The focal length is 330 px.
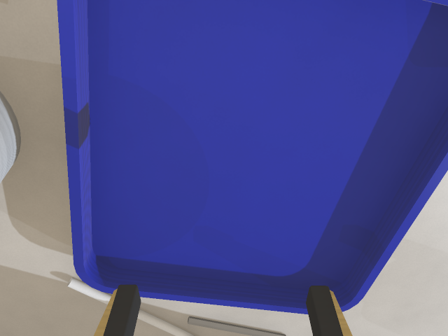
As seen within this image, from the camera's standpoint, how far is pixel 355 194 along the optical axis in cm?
15.2

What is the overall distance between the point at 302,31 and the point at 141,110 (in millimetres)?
65

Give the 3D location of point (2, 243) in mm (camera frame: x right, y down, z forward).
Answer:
(-112, 38, 167)

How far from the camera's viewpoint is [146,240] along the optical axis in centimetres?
16.5

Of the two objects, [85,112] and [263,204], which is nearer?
[85,112]

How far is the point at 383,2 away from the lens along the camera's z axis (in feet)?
0.359

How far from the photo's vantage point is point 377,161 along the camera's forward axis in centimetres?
14.3

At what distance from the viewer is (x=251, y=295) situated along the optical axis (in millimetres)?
177

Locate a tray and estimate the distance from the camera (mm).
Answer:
(265, 137), 135 mm

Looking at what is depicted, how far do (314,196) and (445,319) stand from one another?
5.62 inches

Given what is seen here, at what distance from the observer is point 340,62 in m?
0.120

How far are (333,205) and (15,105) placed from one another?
0.464 ft

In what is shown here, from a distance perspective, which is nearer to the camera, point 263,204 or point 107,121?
point 107,121

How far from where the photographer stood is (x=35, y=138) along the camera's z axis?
0.448 ft

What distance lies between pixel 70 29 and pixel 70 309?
0.165m

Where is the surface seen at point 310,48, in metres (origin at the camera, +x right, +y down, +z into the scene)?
(0.030, -0.042, 0.117)

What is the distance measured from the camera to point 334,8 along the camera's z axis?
110mm
